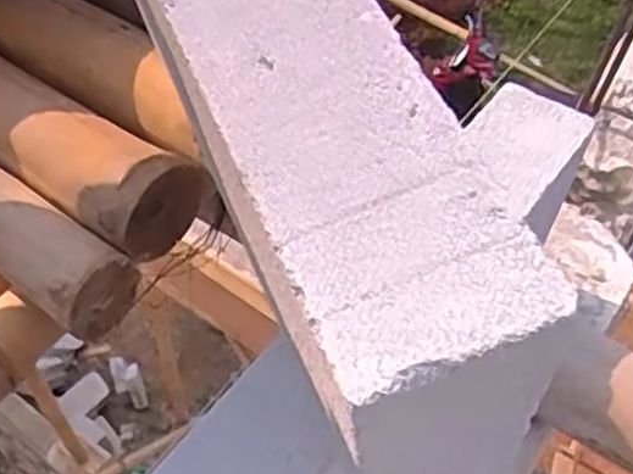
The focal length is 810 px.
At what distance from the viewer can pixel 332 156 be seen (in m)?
0.275

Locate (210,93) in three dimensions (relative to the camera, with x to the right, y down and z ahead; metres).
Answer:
(-0.039, -0.053, 0.292)

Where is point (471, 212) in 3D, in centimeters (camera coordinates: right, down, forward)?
(4.8, -0.8, 25.9)

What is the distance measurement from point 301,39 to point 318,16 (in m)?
0.013

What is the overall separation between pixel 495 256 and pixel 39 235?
337mm

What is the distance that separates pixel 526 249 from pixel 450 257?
22mm

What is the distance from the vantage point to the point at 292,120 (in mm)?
285

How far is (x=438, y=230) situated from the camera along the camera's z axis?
0.258m

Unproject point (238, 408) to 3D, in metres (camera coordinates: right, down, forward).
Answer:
(-0.043, 0.094, 0.445)

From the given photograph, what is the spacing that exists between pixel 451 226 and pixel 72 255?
0.300 m

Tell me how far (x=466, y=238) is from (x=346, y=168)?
4.6cm

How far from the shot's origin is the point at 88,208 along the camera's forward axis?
1.691 feet

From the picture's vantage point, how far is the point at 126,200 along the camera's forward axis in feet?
1.625

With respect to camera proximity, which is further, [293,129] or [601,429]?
[601,429]

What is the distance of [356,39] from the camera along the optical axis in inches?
11.85

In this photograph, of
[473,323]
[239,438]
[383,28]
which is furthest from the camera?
[239,438]

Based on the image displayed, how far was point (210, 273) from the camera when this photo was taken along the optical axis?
1.404m

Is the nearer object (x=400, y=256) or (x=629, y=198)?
(x=400, y=256)

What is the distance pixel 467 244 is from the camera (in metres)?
0.254

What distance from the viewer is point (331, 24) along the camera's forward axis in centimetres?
30.5

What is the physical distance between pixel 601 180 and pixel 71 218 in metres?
0.639

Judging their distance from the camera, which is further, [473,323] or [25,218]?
[25,218]

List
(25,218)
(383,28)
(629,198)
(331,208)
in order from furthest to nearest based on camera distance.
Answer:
(629,198), (25,218), (383,28), (331,208)
